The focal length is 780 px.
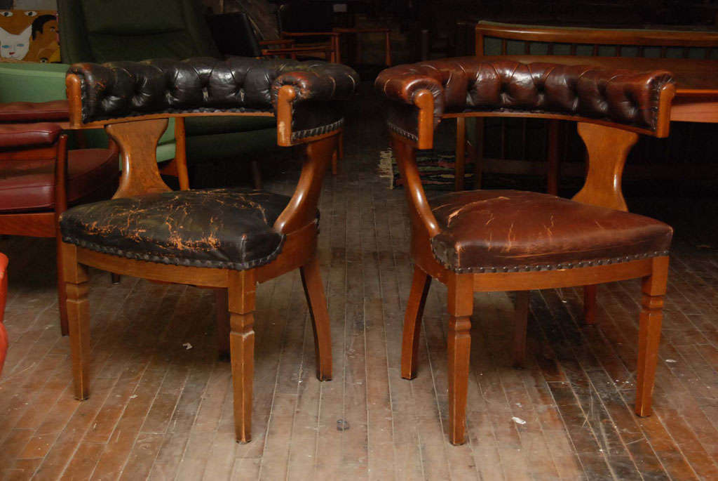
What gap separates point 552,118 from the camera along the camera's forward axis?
2.20 meters

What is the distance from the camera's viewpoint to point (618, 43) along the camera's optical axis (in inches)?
135

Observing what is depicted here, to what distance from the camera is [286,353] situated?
2361 mm

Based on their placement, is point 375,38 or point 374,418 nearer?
point 374,418

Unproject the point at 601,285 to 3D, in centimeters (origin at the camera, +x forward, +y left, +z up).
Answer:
(293, -92, -17)

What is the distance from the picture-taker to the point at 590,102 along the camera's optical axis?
2.04 m

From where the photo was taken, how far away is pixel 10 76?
306 cm

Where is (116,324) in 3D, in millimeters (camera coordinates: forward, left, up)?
(2570, 806, -277)

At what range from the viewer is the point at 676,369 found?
88.5 inches

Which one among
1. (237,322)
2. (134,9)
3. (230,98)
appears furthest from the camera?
(134,9)

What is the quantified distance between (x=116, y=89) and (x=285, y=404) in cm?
93

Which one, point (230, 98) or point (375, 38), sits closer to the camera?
point (230, 98)

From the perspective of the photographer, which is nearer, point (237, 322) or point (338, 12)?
point (237, 322)

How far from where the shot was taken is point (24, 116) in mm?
2449

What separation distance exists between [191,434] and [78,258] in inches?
20.3

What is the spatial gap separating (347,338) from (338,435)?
1.90ft

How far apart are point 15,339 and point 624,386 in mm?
1853

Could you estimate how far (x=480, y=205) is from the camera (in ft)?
6.39

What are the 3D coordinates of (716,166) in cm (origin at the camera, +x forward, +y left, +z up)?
(365, -168, 35)

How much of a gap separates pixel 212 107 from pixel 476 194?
0.78 meters

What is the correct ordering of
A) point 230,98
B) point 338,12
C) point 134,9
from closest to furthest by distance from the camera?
point 230,98
point 134,9
point 338,12

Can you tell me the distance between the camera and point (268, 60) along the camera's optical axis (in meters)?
2.20

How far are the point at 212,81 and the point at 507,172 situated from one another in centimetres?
188
